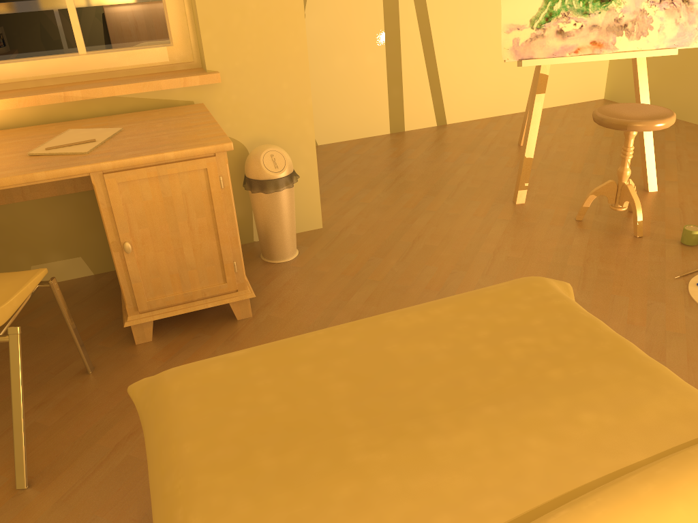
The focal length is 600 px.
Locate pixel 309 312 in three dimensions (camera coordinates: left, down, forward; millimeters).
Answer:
(157, 204, 2424)

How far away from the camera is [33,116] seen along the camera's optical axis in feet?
8.04

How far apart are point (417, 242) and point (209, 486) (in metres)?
1.96

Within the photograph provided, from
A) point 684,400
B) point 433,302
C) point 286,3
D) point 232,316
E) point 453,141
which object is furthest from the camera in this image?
point 453,141

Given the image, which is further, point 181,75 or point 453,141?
point 453,141

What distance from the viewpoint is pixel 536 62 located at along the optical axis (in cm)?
299

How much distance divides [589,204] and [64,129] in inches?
94.2

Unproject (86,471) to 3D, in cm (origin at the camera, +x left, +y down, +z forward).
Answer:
(75, 60, 174)

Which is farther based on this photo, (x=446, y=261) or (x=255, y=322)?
(x=446, y=261)

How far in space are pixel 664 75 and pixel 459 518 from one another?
4.52 meters

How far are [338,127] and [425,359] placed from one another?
3258 mm

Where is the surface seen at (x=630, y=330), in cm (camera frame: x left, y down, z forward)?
(-102, 25, 219)

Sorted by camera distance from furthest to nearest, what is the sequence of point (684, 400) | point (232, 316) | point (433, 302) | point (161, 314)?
point (232, 316) > point (161, 314) > point (433, 302) > point (684, 400)

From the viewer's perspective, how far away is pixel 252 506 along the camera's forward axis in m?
1.07

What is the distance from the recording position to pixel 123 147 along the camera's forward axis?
209 cm

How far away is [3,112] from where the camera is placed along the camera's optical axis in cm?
241

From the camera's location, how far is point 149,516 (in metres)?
1.58

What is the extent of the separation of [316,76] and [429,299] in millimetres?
2342

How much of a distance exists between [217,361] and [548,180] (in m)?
2.67

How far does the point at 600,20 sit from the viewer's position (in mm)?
2974

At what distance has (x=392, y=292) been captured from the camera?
8.28 feet

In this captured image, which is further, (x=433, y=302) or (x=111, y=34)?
(x=111, y=34)

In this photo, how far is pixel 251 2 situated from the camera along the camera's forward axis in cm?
256
